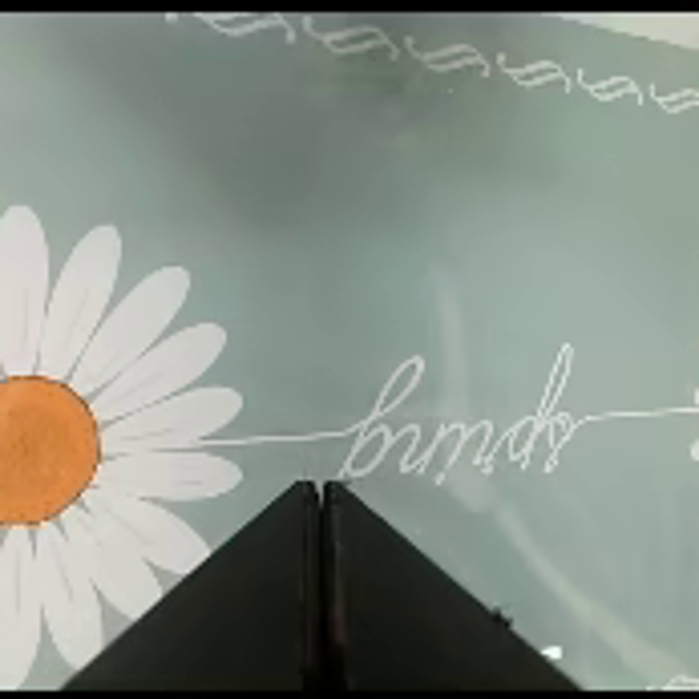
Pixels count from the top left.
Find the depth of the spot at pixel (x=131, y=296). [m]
Around 0.251 m.
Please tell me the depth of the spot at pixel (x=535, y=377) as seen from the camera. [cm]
The spot at pixel (x=535, y=377) sits about 32.8 cm away.
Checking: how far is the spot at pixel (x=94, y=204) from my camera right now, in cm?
24.4 cm.
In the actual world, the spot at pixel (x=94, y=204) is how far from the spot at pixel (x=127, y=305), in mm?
Somewhere around 27 mm.
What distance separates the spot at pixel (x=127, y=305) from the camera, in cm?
It's about 25.1 cm away.
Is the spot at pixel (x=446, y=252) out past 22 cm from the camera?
yes
